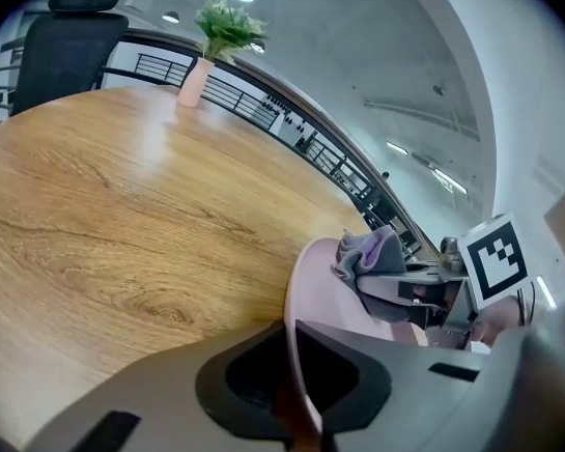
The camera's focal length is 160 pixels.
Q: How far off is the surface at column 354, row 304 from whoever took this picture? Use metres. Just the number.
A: 0.162
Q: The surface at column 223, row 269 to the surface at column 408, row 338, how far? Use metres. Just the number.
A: 0.262
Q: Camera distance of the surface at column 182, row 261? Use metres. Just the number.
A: 0.099
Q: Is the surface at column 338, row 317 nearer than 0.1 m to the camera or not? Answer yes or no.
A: No
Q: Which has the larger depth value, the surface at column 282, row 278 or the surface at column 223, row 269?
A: surface at column 282, row 278
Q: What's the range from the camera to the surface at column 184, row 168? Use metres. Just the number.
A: 0.167
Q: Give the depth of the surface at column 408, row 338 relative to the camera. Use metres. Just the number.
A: 0.152
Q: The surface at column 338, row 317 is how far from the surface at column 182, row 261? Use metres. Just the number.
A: 0.152
